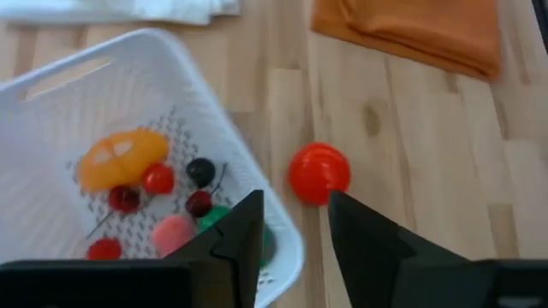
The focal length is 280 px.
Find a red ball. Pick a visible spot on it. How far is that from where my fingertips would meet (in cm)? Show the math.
Where the fingertips would meet: pixel (301, 205), depth ≈ 11.0 cm
Red ball: pixel (318, 175), depth ≈ 23.2 cm
Ahead = object depth − fingertip depth = 23.2 − 11.0 = 12.2 cm
Right of the fingertips ≈ 2.6 cm
Down from the fingertips ≈ -0.3 cm
Distance = √(ahead² + right² + down²) = √(12.2² + 2.6² + (-0.3)²) = 12.5 cm
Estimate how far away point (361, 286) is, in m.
0.077
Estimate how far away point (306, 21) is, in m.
0.310
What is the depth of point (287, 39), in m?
0.300
